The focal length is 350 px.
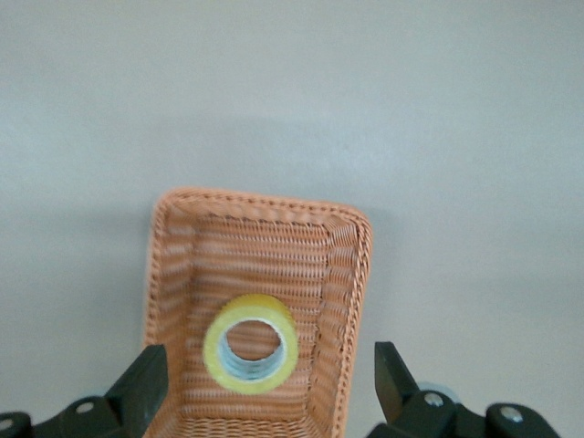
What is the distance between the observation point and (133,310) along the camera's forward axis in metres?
0.450

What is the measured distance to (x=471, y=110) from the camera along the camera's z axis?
441 mm

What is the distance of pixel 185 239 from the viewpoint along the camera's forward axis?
0.428 meters

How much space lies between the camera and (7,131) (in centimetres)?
41.8

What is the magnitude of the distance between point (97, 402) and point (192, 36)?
0.418 meters

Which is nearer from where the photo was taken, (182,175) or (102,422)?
(102,422)

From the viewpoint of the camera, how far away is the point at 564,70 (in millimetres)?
441

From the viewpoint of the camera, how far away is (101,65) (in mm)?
414

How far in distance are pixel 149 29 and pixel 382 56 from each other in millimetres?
280

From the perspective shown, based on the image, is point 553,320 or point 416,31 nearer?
point 416,31

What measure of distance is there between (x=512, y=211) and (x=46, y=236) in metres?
0.594

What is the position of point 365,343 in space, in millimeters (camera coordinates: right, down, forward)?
(95, 164, 469)

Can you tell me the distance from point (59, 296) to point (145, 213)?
15.3cm

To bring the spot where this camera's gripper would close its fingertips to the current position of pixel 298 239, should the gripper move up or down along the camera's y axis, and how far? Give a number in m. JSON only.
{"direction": "up", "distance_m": 0.036}

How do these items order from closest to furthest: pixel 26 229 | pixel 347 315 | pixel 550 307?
pixel 347 315, pixel 26 229, pixel 550 307

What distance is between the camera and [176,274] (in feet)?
1.381

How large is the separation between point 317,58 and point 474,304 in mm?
378

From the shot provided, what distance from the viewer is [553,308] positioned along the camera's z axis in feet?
1.561

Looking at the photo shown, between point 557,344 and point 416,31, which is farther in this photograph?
point 557,344

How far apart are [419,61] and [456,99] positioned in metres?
0.067

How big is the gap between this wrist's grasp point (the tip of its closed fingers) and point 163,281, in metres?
0.275

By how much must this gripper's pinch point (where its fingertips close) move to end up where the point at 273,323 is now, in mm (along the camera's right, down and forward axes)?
(-13, 60, 246)

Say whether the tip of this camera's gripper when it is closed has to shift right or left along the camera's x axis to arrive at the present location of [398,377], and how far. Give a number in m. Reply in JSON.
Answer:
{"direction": "right", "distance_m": 0.046}

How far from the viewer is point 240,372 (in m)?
0.431

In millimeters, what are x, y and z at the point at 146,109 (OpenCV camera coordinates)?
(-178, -133, 423)

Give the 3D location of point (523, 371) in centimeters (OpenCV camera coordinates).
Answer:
(31.7, 21.0, 48.4)

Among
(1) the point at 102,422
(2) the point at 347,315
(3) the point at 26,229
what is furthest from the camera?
(3) the point at 26,229
